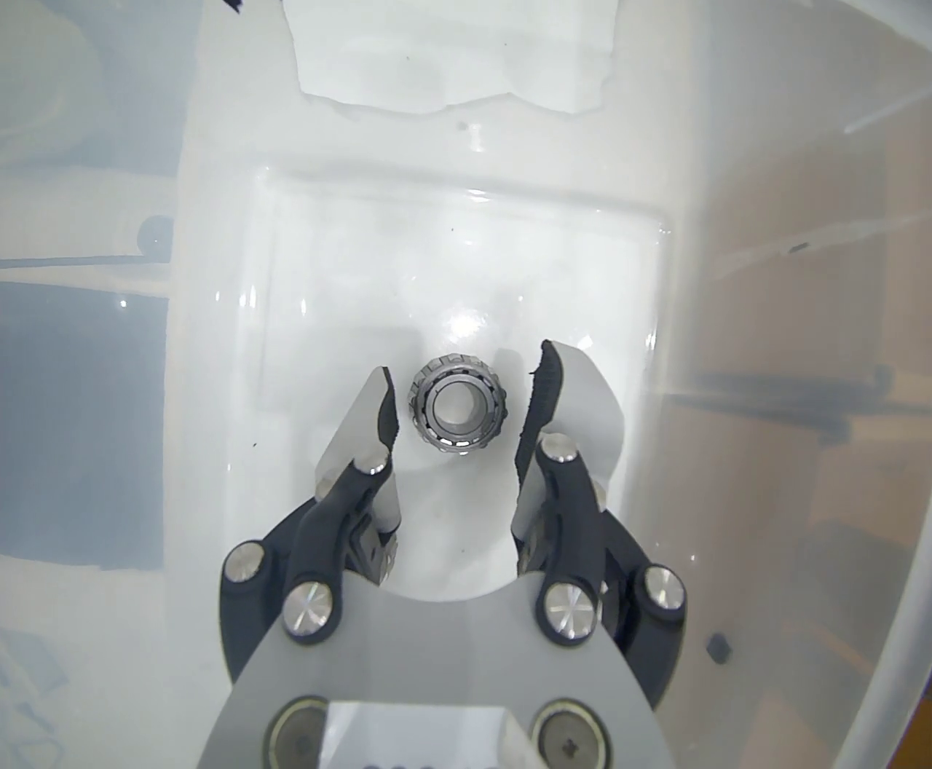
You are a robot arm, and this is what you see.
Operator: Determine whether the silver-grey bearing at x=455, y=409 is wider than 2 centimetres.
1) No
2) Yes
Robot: 2
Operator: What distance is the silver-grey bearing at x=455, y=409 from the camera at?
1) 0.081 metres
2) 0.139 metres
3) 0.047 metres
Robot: 2
